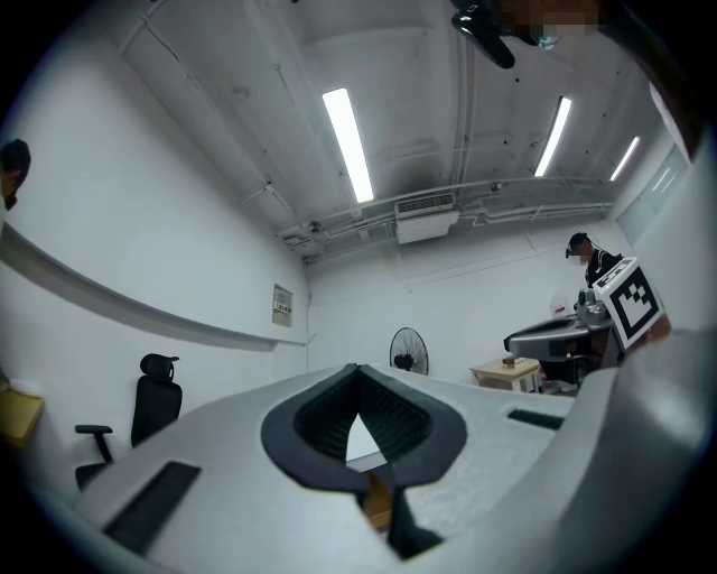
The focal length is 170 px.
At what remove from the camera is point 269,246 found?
2.208 m

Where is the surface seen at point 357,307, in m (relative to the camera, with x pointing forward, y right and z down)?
(2.735, 0.028, 0.411)

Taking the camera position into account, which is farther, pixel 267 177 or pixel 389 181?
pixel 389 181

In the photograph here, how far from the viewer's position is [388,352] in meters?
2.364

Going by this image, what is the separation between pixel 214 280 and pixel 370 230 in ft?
8.564

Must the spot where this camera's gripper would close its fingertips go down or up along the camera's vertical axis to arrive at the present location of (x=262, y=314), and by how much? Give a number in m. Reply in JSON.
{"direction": "down", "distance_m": 0.328}

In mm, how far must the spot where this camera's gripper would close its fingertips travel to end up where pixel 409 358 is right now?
2078

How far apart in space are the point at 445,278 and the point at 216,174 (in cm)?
345.1

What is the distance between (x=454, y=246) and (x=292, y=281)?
2.872 metres

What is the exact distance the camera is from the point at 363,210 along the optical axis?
259.2 cm

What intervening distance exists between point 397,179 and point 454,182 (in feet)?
3.117

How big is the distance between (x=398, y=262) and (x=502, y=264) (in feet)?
6.249

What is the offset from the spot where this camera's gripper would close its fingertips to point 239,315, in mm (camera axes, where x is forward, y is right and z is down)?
(1403, -1204, 285)

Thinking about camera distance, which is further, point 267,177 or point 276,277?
point 276,277

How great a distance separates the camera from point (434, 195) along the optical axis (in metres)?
2.165

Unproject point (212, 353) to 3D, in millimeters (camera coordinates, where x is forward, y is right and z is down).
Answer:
(1203, -1316, 652)

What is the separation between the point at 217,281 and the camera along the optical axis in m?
1.332

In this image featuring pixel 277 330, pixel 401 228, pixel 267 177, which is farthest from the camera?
pixel 401 228

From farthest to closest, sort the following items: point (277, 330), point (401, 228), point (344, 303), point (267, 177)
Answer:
point (344, 303)
point (401, 228)
point (277, 330)
point (267, 177)

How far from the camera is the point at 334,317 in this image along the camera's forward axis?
2756 millimetres

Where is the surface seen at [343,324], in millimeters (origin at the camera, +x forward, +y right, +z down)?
(2676, -208, 678)

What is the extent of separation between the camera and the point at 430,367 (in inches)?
85.13

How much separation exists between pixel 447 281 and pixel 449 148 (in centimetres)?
199.7

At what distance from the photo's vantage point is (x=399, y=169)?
2.060m

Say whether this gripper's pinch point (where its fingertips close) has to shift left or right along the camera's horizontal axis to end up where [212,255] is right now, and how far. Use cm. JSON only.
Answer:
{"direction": "left", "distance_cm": 136.6}

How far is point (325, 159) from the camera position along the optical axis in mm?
1782

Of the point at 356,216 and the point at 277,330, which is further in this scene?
the point at 356,216
